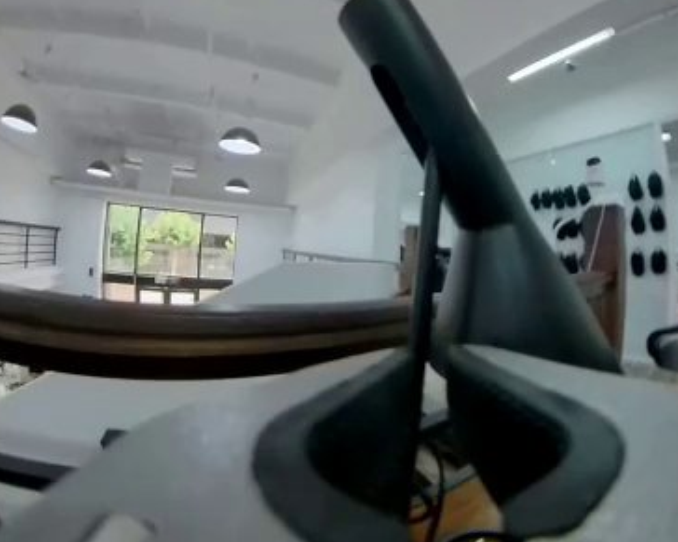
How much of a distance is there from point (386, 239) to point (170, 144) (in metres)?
5.399

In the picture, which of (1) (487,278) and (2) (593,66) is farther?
(2) (593,66)

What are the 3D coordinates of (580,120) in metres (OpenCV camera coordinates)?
(2.634, -1.621, 2.043)

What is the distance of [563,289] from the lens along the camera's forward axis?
0.115 m

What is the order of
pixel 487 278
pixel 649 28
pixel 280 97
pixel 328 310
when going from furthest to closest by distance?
pixel 280 97, pixel 649 28, pixel 328 310, pixel 487 278

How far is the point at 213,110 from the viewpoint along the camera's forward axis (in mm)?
4476

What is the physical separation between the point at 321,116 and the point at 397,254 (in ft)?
10.373

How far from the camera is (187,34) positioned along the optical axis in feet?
9.538

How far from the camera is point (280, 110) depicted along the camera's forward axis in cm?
474.3

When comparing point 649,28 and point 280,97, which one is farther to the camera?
point 280,97

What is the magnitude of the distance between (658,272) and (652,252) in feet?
0.704

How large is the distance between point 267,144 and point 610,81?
247.84 inches

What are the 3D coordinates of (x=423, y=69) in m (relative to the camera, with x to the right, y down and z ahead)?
(0.039, -0.103, 0.115)

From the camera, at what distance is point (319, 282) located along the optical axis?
1.938 m

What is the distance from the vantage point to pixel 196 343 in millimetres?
304

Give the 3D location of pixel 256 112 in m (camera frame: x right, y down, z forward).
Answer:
(-1.619, -2.720, 4.610)

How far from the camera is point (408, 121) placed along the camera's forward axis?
0.453 ft

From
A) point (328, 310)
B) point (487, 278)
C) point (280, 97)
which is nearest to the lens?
point (487, 278)

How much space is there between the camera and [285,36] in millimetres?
2913

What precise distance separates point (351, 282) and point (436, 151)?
190.1cm

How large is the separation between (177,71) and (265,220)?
3791mm

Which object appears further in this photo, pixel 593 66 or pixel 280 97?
pixel 280 97

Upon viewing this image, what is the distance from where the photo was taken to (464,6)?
1279 mm
